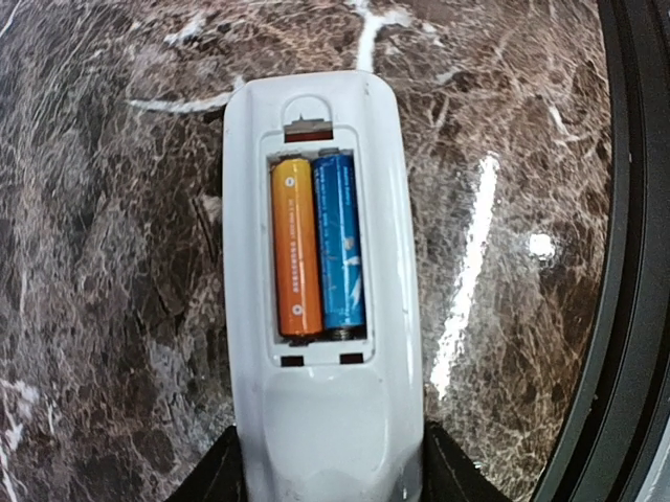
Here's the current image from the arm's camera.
[request] Picture a shutter sliding up over the image from the bottom. Which gets covered first: the orange battery near (296, 251) or the blue battery near (333, 169)?
[reply] The orange battery
[request] Scanning the photo bottom row first and moving up, which gets encountered later, the orange battery near (296, 251) or the blue battery near (333, 169)?
[reply] The blue battery
